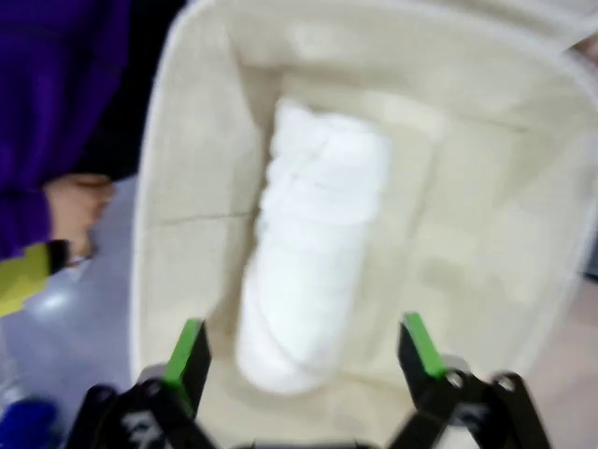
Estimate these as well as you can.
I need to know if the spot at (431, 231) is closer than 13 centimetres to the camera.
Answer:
no
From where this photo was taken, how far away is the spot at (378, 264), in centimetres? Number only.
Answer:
28.0
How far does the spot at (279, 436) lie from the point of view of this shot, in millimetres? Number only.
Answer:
224
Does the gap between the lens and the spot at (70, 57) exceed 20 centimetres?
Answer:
yes
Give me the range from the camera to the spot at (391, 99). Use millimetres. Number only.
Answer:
245
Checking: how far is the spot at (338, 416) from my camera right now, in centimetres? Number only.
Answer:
25.1
